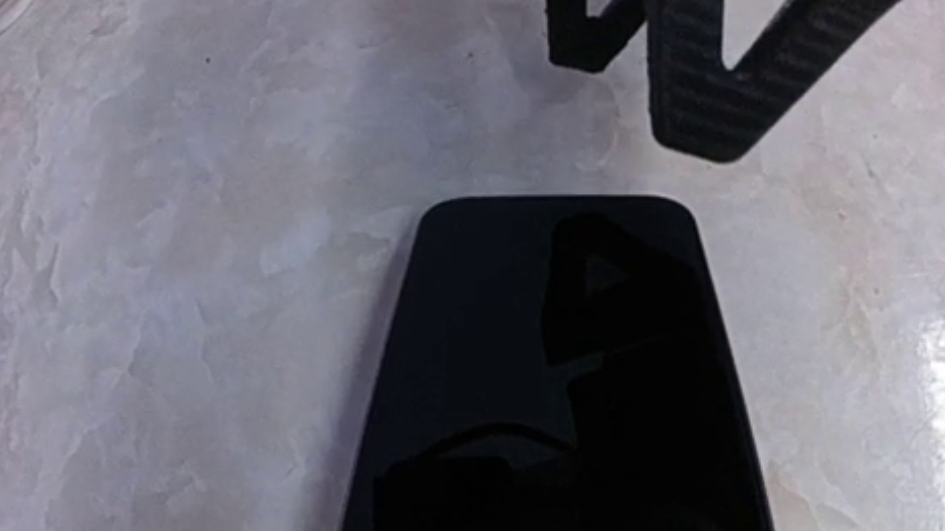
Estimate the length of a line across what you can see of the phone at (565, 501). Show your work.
Real span ≈ 6.9 cm
Opposite edges: (347, 501), (765, 501)
Span in the image = 765 − 347 = 418 px
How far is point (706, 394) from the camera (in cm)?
13.4
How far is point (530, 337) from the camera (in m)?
0.146
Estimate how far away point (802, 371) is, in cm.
17.0
